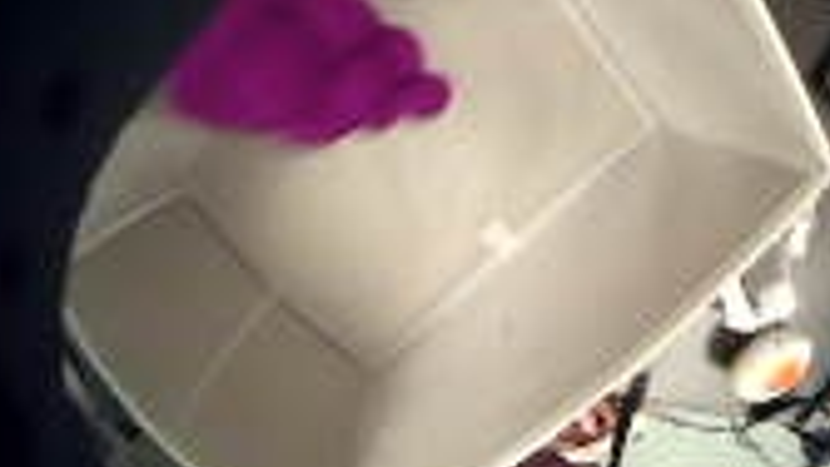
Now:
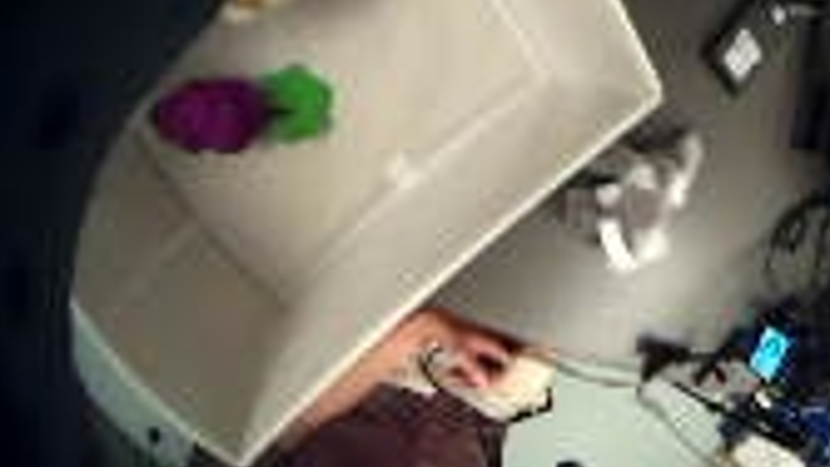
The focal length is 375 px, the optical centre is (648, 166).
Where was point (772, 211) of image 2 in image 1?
out of view
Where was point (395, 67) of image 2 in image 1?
[486, 125]
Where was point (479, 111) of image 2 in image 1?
[585, 168]
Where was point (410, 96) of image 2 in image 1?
[506, 157]
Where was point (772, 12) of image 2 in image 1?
out of view
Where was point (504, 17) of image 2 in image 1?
[606, 61]
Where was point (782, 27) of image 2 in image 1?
out of view
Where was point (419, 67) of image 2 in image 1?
[515, 123]
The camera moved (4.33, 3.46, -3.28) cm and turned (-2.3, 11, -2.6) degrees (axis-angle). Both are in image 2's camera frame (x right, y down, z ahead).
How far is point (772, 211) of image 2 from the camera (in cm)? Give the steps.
Match in image 1: out of view, so can't triangulate
Estimated depth ≈ 60.9 cm
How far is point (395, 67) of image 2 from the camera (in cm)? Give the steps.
Match in image 1: (486, 125)
Lens distortion: too large to triangulate
Estimated depth ≈ 26.2 cm
